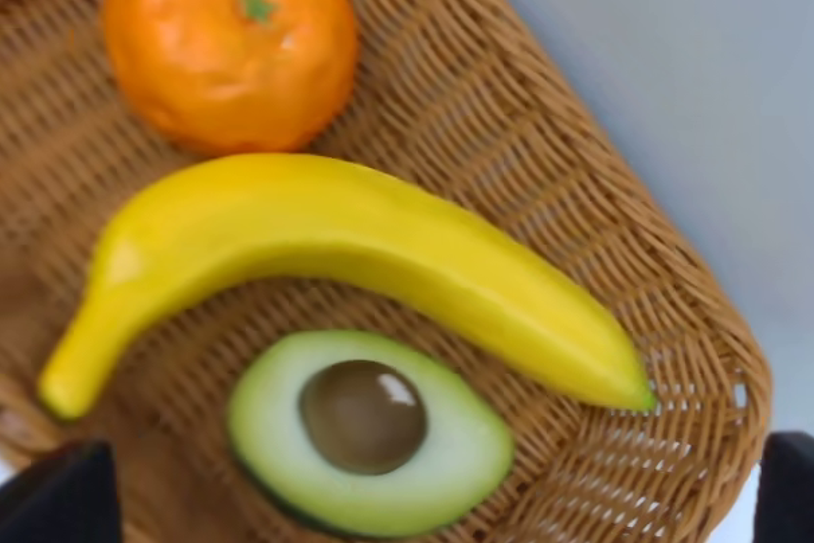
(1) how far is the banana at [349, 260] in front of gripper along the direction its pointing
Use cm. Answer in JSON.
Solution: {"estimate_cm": 13.1}
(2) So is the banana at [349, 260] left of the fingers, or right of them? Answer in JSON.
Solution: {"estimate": "left"}
